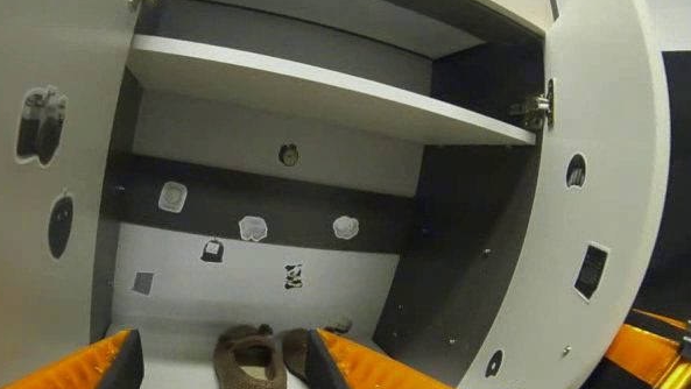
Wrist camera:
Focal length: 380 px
Which sits further from the lens, the spot at pixel (339, 84) or the spot at pixel (371, 154)? The spot at pixel (371, 154)
Which sits further from the lens, the spot at pixel (395, 340) or the spot at pixel (527, 124)? The spot at pixel (395, 340)
Which sits further from the lens, the spot at pixel (491, 264) or the spot at pixel (124, 154)? The spot at pixel (491, 264)
How far back from the lens is the spot at pixel (245, 82)? Use mm. 370 millimeters
How far apart, point to point, are the spot at pixel (527, 124) and the spot at pixel (339, 84)? Use mm. 301 millimeters
